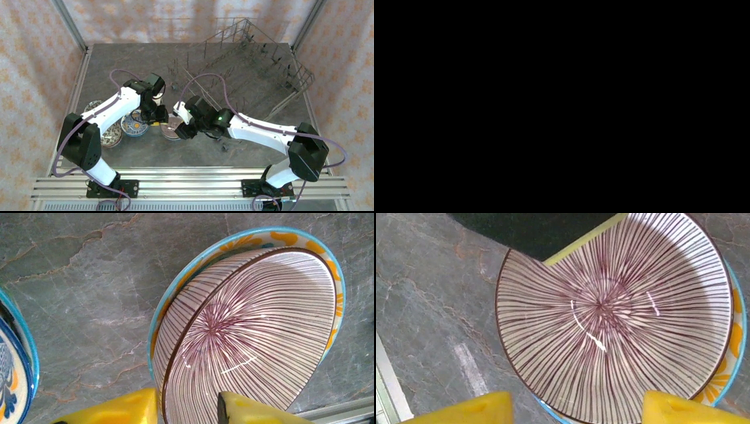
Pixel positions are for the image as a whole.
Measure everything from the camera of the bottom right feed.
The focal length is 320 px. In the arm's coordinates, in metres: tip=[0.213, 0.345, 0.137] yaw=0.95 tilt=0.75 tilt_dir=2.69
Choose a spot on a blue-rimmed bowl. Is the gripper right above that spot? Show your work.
Blue-rimmed bowl: at (730, 347)
Going straight down, the gripper lands at: (599, 395)
Gap right in the picture: about 0.065 m
Gap up in the picture: about 0.022 m
Picture right, in the arm's axes = (cos(yaw), sin(yaw)) = (cos(0.95), sin(0.95)) = (0.582, 0.813)
Picture up, in the arm's axes = (-sin(yaw), cos(yaw)) = (-0.813, 0.582)
Move = gap right * picture right + gap up * picture up = 0.065 * (0.582, 0.813) + 0.022 * (-0.813, 0.582) = (0.020, 0.066) m
Target = tip + move = (0.213, 0.345) + (0.020, 0.066) = (0.233, 0.411) m
Length of the move = sqrt(0.020^2 + 0.066^2) = 0.069 m
Lined up (within 0.02 m)? 0.069 >= 0.02, so no
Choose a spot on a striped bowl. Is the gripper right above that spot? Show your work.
Striped bowl: at (613, 307)
Going straight down, the gripper lands at: (599, 395)
Gap right in the picture: about 0.009 m
Gap up in the picture: about 0.049 m
Picture right, in the arm's axes = (cos(yaw), sin(yaw)) = (cos(0.95), sin(0.95)) = (0.582, 0.813)
Picture up, in the arm's axes = (-sin(yaw), cos(yaw)) = (-0.813, 0.582)
Move = gap right * picture right + gap up * picture up = 0.009 * (0.582, 0.813) + 0.049 * (-0.813, 0.582) = (-0.035, 0.036) m
Target = tip + move = (0.213, 0.345) + (-0.035, 0.036) = (0.178, 0.381) m
Length of the move = sqrt((-0.035)^2 + 0.036^2) = 0.050 m
Lined up (within 0.02 m)? 0.050 >= 0.02, so no
